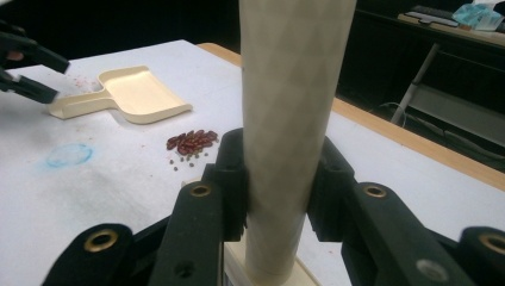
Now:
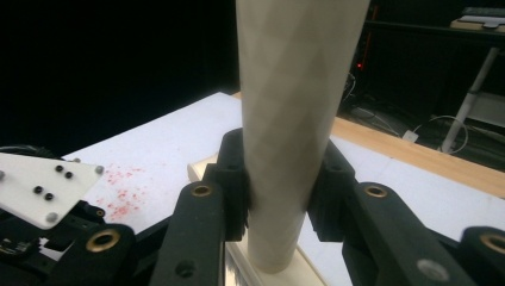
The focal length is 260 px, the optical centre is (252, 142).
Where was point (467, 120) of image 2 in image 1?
[408, 109]
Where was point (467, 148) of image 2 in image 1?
hidden
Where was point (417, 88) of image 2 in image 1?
[373, 76]
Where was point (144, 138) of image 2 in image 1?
[109, 62]
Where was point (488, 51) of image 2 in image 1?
[431, 47]
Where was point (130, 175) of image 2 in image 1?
[94, 83]
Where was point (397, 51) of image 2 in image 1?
[361, 39]
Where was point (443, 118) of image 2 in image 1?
[390, 104]
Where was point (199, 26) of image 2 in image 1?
out of view
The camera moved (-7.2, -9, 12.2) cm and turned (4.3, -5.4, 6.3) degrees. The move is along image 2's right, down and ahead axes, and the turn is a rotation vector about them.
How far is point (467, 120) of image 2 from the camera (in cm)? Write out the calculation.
Match in image 1: (408, 109)
Lens distortion: small
Without the rotation = (408, 109) rotated by (-4.3, 5.4, -6.3) degrees = (438, 108)
Shift in x = 438 − 467 = -29 px
Pixels from centre = 438 − 252 = 186 px
Depth = (focal length × move right − pixels from centre × move ahead) / shift = (260 × (-7.2) − 186 × 12.2) / (-29) = (-1872 − 2269.2) / (-29) = -4141.2 / (-29) = 142.8 cm
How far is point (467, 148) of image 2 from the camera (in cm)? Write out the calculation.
Match in image 1: hidden, so can't triangulate
Estimated depth ≈ 155.4 cm
